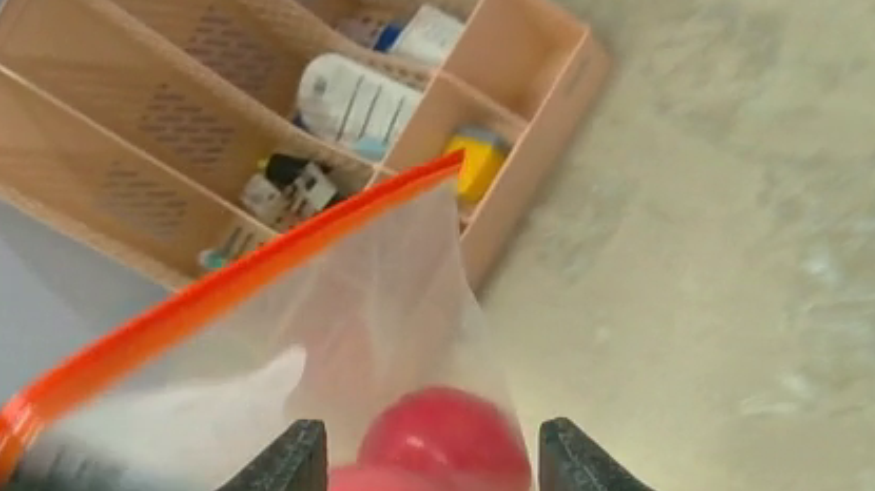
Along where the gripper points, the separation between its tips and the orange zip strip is 3 cm.
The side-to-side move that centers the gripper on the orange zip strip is 11 cm left.
